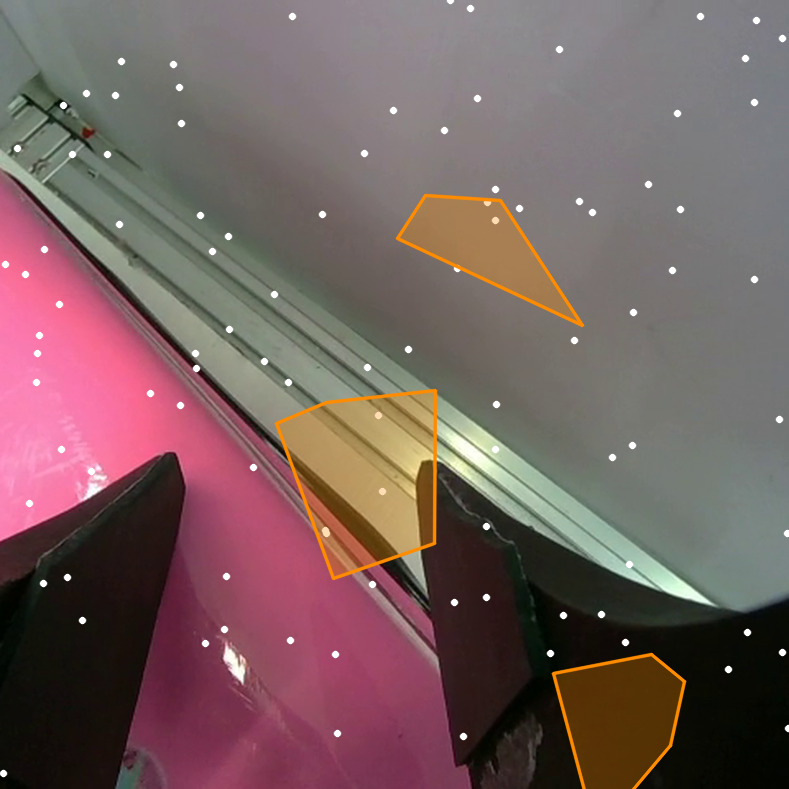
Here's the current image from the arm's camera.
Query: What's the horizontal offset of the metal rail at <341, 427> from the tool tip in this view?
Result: 15 mm to the right
